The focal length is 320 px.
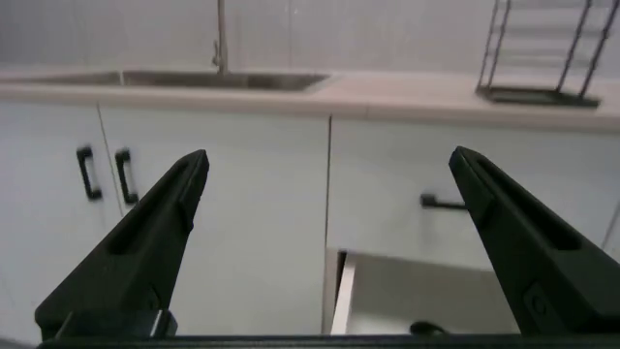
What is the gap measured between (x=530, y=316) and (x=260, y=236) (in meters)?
0.485

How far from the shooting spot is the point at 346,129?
45.2cm

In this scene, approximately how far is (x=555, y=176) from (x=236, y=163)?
0.453 m

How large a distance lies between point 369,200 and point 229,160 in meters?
0.230

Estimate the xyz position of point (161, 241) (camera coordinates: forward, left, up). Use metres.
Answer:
(0.089, 0.042, -0.018)

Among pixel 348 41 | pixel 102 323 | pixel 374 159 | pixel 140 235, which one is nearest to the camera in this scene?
pixel 102 323

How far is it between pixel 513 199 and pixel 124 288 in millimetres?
110

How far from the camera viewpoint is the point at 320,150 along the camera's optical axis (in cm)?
47.1

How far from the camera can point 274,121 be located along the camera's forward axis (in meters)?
0.470

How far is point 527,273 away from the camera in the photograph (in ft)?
0.283

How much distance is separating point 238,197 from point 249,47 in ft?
2.174

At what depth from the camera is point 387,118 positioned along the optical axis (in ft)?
1.397

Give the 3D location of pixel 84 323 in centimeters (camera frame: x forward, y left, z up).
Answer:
(6.3, 4.5, -2.9)

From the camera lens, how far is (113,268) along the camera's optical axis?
0.246ft

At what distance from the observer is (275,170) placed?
49.7cm

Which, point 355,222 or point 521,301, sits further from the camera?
point 355,222

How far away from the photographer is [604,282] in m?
0.071

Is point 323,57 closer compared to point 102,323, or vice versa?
point 102,323

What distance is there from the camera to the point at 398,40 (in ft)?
3.056

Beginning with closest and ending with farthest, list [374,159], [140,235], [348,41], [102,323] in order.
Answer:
[102,323]
[140,235]
[374,159]
[348,41]

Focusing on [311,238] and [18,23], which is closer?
[311,238]

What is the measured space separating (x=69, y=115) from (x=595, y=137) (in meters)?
0.796

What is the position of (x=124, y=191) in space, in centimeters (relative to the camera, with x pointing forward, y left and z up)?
(55.6, 32.7, -2.3)
